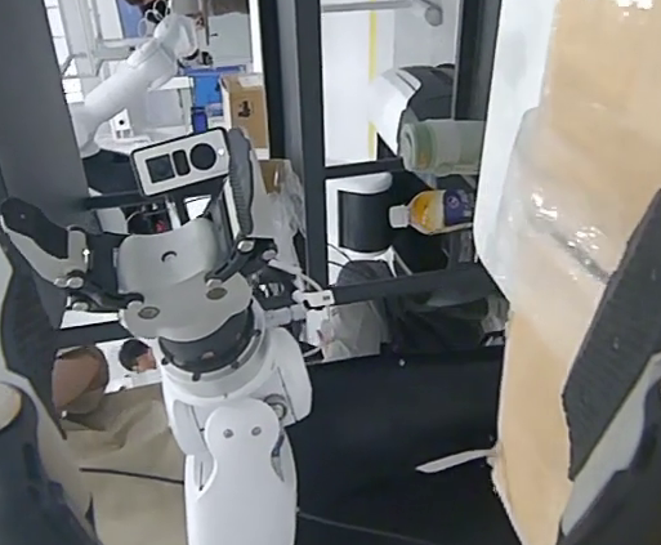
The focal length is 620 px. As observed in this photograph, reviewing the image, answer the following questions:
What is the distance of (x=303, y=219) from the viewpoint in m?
0.739

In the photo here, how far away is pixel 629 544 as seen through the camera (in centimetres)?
6.4

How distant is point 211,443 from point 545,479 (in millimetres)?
295

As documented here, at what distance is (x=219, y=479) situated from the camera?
1.489 ft

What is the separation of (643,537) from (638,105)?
0.082m

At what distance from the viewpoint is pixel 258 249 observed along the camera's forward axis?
0.332m

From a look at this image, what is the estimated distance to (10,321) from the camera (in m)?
0.100

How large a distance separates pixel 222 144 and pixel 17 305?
11.37 inches

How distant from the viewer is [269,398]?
0.442 metres

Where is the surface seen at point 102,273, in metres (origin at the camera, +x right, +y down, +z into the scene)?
(-0.115, 0.003, 0.329)

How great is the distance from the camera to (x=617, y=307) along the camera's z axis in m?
0.087

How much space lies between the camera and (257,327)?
0.406m

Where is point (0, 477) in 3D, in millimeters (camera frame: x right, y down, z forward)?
(-36, 23, 75)

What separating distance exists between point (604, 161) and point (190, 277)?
24.4cm

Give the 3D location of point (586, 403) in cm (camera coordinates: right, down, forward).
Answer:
(3.5, 1.8, 8.6)

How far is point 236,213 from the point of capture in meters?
0.314
